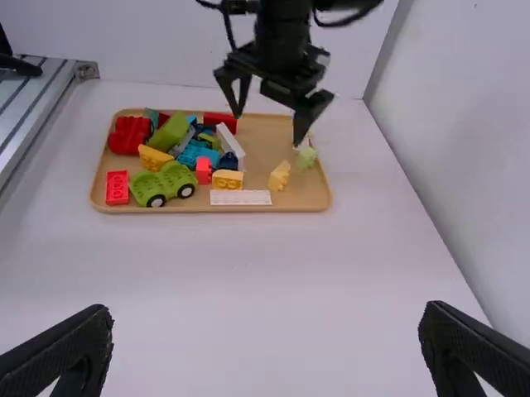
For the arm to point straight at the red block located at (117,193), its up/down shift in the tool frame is 12.6 centimetres down.
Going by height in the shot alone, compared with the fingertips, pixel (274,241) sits higher.
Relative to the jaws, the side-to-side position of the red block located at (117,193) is 22.3 centimetres left.
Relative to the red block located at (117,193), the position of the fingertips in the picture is lower.
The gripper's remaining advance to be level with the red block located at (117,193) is 36.6 centimetres.
